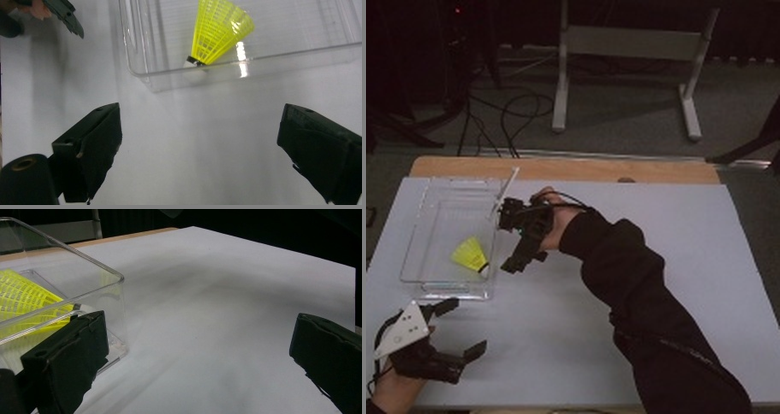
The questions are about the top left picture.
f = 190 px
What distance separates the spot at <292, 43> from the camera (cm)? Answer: 22.6 centimetres
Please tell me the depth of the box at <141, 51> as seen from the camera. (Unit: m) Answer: 0.231 metres
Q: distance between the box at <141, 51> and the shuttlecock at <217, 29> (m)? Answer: 0.096 metres
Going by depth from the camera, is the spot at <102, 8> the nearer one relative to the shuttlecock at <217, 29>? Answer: no
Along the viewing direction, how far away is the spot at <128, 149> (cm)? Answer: 21.4 centimetres
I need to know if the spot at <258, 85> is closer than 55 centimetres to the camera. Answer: yes
